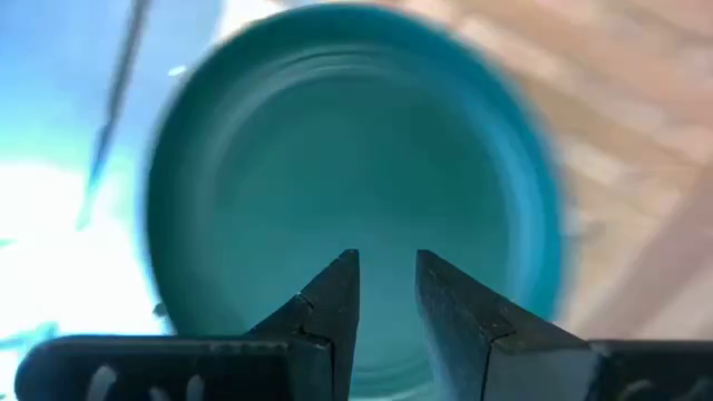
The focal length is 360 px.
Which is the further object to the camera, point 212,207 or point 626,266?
point 626,266

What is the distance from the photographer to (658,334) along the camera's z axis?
313 mm

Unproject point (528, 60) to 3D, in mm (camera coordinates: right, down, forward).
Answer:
(83, -70, 174)

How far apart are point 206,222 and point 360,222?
0.084 metres

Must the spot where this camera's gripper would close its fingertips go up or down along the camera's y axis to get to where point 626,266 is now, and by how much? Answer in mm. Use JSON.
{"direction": "down", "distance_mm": 36}

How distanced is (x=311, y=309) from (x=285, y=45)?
142mm

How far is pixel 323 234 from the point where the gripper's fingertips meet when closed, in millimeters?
97

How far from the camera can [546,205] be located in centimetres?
18.0

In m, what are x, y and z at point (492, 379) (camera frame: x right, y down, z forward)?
(0.023, 0.030, 0.060)

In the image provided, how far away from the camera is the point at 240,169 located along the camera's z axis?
0.194 m

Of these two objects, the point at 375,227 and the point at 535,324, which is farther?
the point at 375,227

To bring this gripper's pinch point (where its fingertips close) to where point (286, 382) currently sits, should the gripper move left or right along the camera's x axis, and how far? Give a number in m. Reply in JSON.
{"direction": "left", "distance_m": 0.017}

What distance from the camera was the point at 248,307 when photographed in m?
0.199

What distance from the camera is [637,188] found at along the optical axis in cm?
18.7

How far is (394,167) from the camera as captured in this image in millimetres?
190

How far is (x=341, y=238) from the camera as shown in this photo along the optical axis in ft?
0.659

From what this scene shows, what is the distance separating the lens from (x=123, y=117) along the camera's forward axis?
0.821 feet

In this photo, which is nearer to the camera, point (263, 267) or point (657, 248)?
point (263, 267)

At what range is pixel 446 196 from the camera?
190mm

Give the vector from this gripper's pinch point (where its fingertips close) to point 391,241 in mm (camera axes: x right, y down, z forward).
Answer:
(8, 1, 88)

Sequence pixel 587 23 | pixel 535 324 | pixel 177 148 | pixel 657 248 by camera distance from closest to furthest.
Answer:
pixel 535 324 < pixel 587 23 < pixel 177 148 < pixel 657 248

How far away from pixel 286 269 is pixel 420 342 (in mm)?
84

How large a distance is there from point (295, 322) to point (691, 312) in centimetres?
38.6

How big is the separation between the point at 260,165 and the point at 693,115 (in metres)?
0.210

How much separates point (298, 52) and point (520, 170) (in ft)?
0.409

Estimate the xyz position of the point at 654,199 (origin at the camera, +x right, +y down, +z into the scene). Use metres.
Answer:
(0.156, -0.002, 0.189)

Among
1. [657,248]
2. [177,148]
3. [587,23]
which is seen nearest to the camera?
[587,23]
